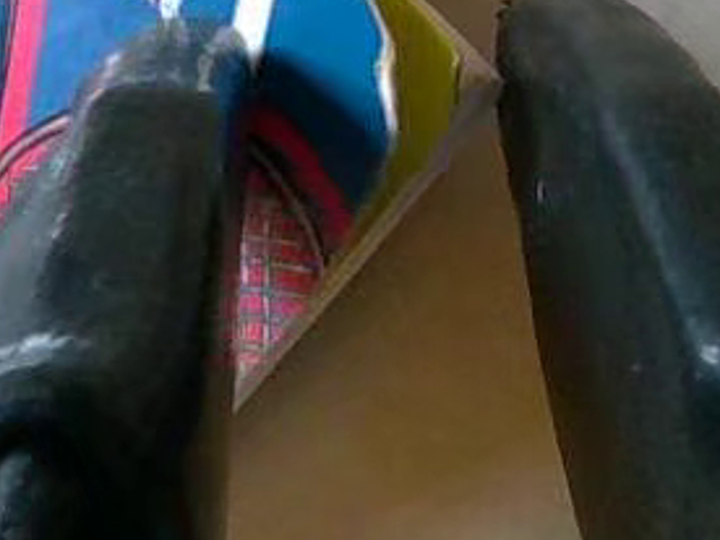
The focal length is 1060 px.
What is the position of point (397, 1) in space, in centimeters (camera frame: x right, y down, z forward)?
(0.4, -2.7, 10.3)

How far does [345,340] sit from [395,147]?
0.067 ft

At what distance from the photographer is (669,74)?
0.081m

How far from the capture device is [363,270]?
10.5 centimetres

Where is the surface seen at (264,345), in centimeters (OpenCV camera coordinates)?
(-0.9, 0.7, 9.8)

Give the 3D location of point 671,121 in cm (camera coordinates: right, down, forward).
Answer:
(2.2, -1.0, 7.2)

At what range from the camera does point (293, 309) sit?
0.098m

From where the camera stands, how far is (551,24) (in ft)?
0.304

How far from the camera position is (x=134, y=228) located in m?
0.063

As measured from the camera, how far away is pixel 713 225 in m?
0.062

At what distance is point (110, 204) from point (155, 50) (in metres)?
0.027

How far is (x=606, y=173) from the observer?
0.069 m

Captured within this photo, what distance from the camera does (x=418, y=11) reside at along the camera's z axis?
10.3cm

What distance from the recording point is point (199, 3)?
0.106 meters
